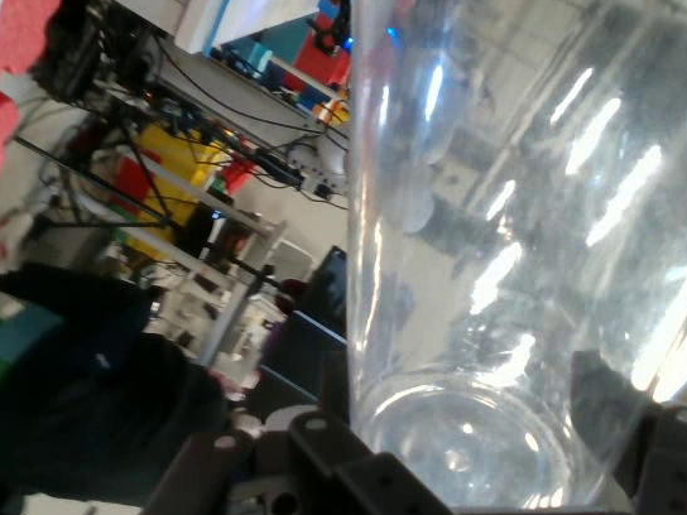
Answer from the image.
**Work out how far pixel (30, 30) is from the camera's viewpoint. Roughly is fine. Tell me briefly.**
Roughly 0.8 meters.

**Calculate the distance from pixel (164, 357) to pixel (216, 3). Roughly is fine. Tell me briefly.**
Somewhere around 1.3 meters.

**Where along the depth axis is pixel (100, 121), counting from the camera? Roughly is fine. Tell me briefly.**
It's roughly 2.3 meters from the lens.

